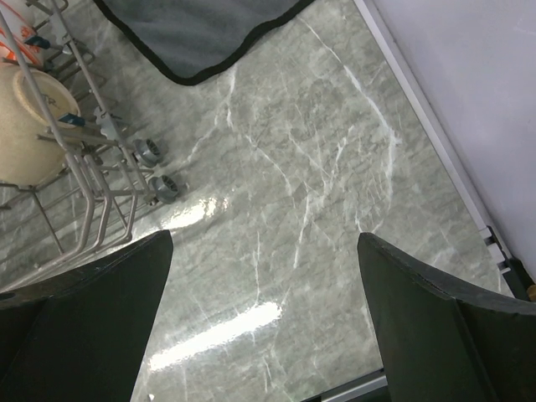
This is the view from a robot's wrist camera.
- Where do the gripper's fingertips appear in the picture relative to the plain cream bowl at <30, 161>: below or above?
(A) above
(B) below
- B
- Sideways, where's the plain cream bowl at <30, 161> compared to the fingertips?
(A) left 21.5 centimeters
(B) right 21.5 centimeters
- A
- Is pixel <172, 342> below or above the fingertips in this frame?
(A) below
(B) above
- A
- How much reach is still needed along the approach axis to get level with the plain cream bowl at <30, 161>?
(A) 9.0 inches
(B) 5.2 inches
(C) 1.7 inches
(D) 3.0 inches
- B
